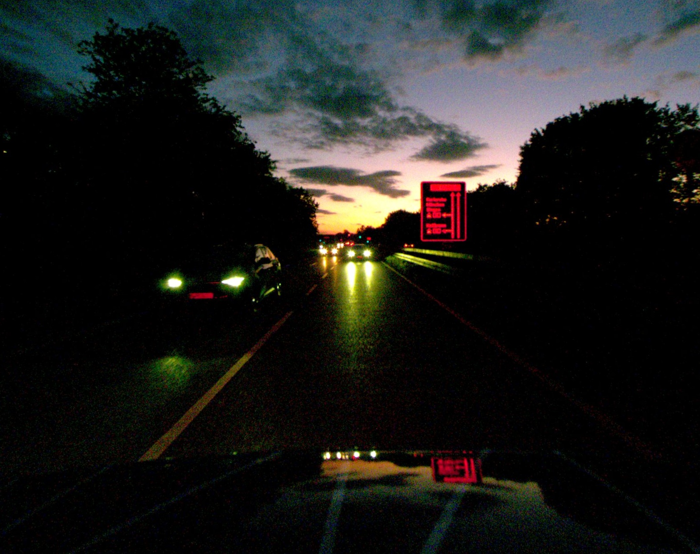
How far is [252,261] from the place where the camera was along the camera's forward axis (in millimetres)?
10041

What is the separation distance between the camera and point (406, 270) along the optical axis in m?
18.9

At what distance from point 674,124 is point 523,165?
1124 centimetres

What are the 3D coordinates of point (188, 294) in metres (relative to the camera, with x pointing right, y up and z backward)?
(-3.29, -0.36, -8.28)

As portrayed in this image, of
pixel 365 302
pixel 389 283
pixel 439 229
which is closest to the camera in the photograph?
pixel 365 302

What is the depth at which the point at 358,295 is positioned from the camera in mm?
12807

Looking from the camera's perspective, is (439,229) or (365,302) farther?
(439,229)

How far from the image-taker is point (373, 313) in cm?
960

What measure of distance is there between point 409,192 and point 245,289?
49.3ft

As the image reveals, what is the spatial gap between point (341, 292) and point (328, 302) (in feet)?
7.87

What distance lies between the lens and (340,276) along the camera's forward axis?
20.1 meters

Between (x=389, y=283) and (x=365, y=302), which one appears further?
(x=389, y=283)

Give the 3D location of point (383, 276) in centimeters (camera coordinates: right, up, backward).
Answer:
(161, 6, -1942)

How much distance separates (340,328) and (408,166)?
15499 mm

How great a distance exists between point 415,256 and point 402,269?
2010mm

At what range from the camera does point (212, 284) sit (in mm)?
8378

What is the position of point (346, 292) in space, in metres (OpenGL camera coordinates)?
(-0.12, -0.50, -13.71)

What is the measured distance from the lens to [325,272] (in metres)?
22.7

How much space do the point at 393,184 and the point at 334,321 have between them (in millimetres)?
14655

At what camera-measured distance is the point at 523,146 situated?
35251mm

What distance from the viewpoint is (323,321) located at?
8.85 metres

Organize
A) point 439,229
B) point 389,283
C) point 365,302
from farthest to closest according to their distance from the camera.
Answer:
point 439,229 → point 389,283 → point 365,302
